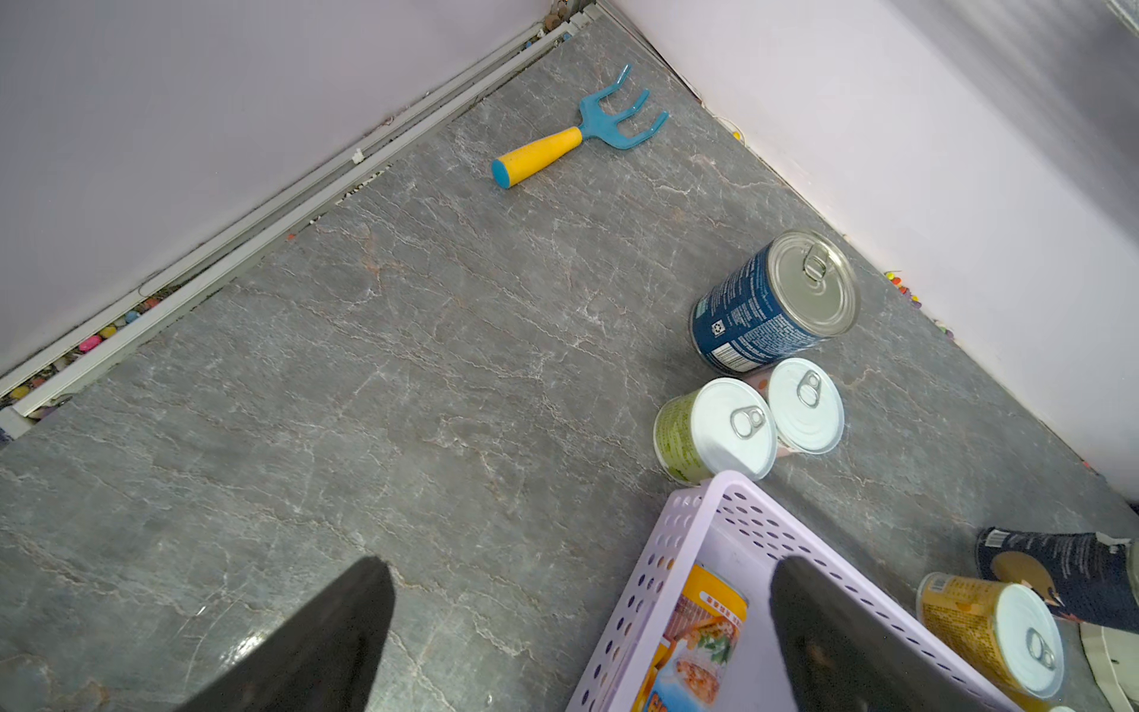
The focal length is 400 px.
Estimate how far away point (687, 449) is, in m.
0.30
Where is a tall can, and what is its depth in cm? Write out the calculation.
Pixel: (785, 302)
Edges: (752, 258), (792, 353)
Size in pixels = √((792 − 752)² + (353 − 258)²) = 103 px
Real size ≈ 7.6 cm
Distance = focal length × real size ÷ size in pixels = 400 × 7.6 ÷ 103 = 29.5 cm
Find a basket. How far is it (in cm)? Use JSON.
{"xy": [749, 537], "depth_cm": 32.3}
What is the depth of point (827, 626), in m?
0.07
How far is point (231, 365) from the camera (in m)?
0.28
